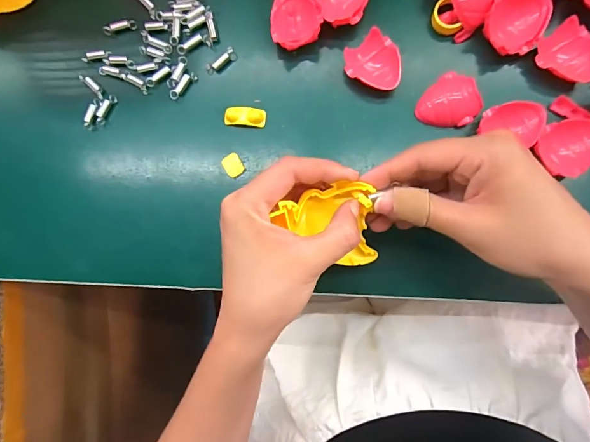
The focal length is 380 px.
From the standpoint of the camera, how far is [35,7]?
13.18 inches

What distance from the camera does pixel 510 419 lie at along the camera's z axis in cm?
32.1

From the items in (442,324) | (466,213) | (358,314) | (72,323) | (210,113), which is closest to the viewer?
(466,213)

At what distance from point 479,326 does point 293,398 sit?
0.18 m

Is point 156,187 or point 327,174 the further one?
point 156,187

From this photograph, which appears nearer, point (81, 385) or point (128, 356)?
point (81, 385)

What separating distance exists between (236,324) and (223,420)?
0.07 meters

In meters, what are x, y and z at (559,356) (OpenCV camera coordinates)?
(0.240, 0.123, 0.353)

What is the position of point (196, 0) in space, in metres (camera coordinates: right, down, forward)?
(-0.083, -0.185, 0.314)

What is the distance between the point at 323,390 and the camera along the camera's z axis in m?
0.36

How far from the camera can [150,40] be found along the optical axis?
12.32 inches

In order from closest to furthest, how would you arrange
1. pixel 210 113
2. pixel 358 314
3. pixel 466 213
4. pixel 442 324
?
pixel 466 213, pixel 210 113, pixel 442 324, pixel 358 314

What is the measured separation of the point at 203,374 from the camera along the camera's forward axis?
0.24 m

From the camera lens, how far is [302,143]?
0.30 metres

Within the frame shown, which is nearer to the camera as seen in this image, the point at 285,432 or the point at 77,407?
the point at 285,432

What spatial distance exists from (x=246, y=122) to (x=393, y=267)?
161 mm

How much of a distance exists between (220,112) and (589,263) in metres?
0.26

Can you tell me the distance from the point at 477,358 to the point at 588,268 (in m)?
0.18

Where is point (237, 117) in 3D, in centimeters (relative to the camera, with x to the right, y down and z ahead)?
(-4.6, -8.2, 29.9)

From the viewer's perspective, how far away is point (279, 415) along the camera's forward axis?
14.91 inches

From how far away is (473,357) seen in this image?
33.9 centimetres

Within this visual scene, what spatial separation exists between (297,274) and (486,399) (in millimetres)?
233

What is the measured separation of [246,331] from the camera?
8.59 inches
